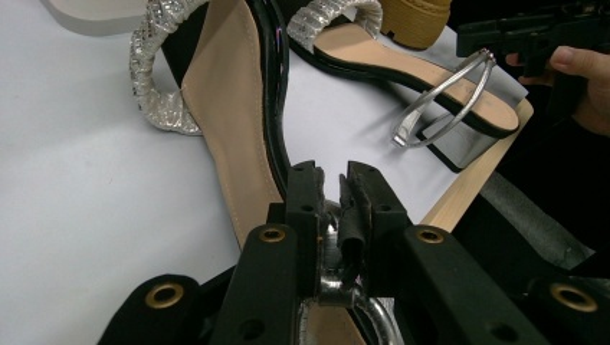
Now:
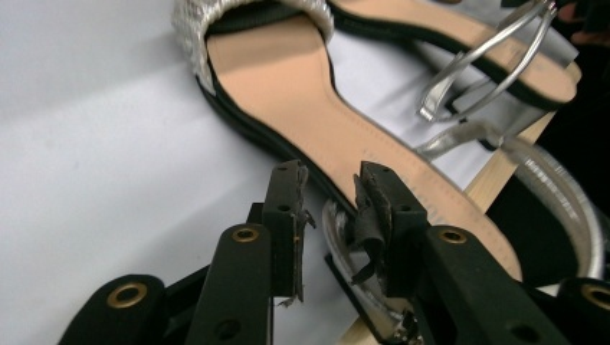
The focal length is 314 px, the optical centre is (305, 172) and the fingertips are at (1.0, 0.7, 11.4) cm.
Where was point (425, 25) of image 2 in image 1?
[395, 68]
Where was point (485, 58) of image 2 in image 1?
[445, 95]
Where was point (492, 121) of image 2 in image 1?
[455, 146]
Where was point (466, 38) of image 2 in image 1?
[429, 79]
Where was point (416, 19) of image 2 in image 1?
[388, 64]
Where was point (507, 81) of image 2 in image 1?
[462, 112]
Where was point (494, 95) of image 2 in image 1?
[453, 124]
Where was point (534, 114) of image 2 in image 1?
[488, 140]
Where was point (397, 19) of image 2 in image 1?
[372, 63]
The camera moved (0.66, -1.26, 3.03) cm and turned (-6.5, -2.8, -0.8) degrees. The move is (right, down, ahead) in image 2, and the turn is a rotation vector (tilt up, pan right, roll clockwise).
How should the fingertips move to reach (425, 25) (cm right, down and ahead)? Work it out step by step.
In image 1: (395, 68)
Lens distortion: small
Corrected for the turn = (395, 68) rotated by (6.5, 2.8, 0.8) degrees = (418, 26)
Parallax in x = 418 - 425 = -7 px, too small to triangulate
Depth by eye ~ 22.1 cm
Right of the camera ~ 8.5 cm
Down from the camera ~ -10.5 cm
Offset = (right, down, depth) - fingertips = (8.5, -10.5, 22.1) - (1.0, 0.7, 11.4) = (7.5, -11.2, 10.7) cm
Between the fingers? no
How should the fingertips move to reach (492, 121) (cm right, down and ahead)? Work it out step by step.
In image 1: (455, 146)
Lens distortion: small
Corrected for the turn = (455, 146) rotated by (6.5, 2.8, 0.8) degrees = (478, 111)
Parallax in x = 478 - 492 = -14 px
Pixels from centre = 478 - 305 = 173 px
Depth = (focal length * move right - pixels from centre * move ahead) / parallax = (314 * 0.66 - 173 * 3.03) / (-14) = (207.24 - 524.19) / (-14) = -316.95 / (-14) = 22.6 cm
Right of the camera ~ 13.7 cm
Down from the camera ~ -3.7 cm
Offset = (right, down, depth) - fingertips = (13.7, -3.7, 22.6) - (1.0, 0.7, 11.4) = (12.7, -4.4, 11.2) cm
Between the fingers? no
